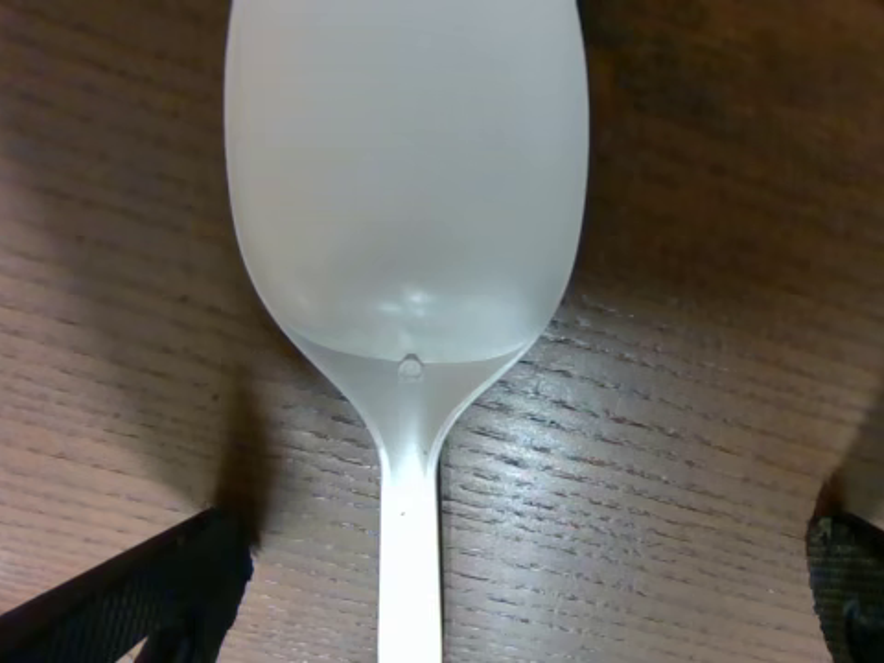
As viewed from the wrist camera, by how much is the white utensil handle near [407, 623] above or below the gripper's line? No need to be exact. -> On the wrist cam picture, the white utensil handle is away from where the fingers aim, vertically, by 2 centimeters down.
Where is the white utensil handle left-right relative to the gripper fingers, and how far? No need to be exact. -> Lining my fingers up with the white utensil handle takes a sideways move of 2 centimeters to the left.
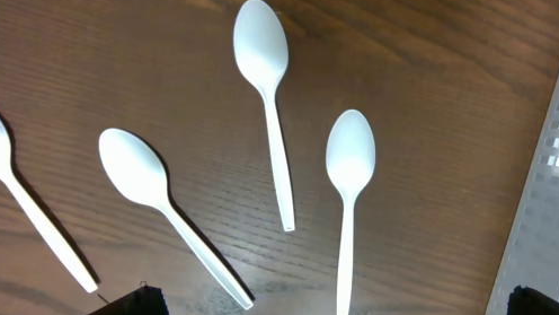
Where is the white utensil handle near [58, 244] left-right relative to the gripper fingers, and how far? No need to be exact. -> Lining my fingers up with the white utensil handle near [58, 244] takes a sideways move of 20 centimeters to the left.
